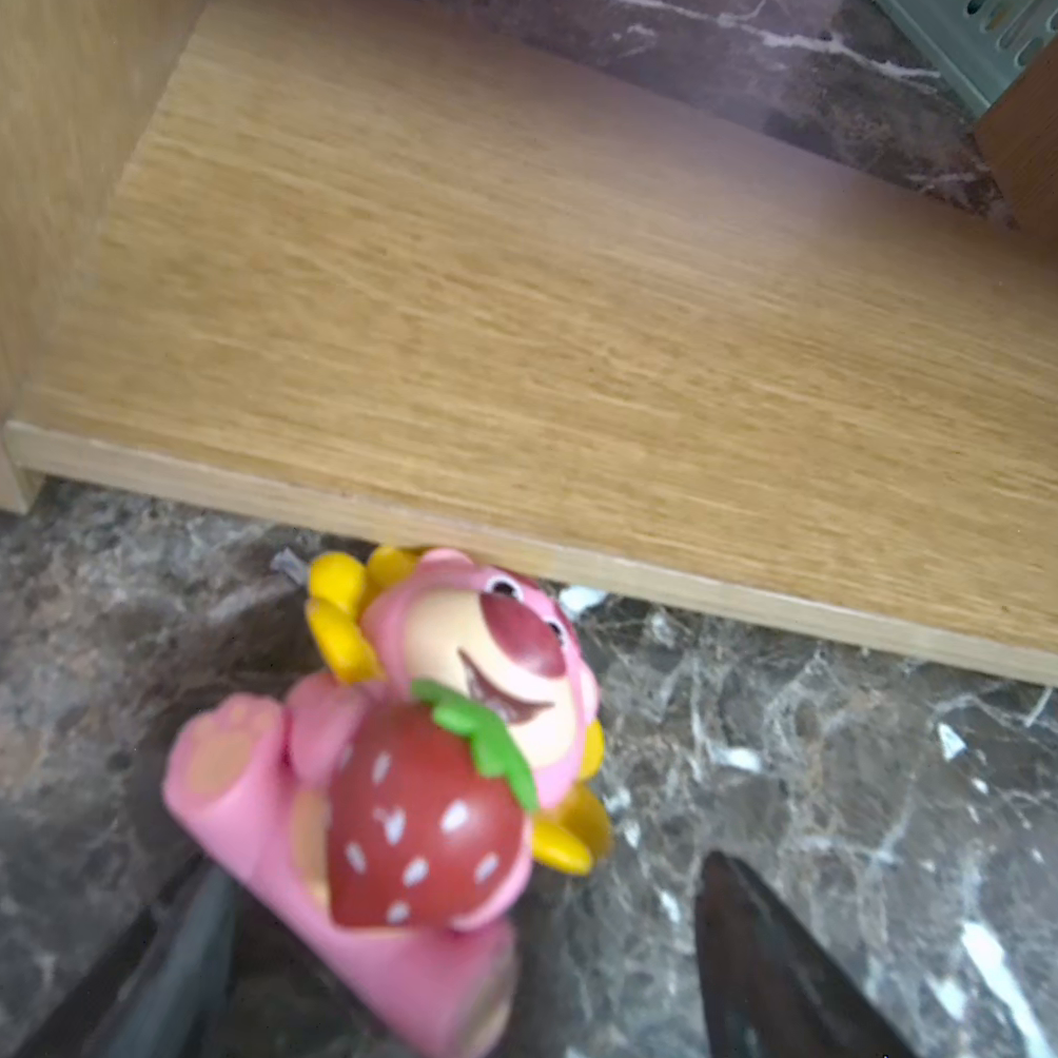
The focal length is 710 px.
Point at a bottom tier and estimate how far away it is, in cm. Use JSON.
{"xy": [569, 304], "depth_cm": 15.1}
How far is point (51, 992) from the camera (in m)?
0.09
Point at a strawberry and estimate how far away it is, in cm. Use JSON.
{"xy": [406, 772], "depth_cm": 7.3}
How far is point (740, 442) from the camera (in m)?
0.15
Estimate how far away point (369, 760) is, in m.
0.07
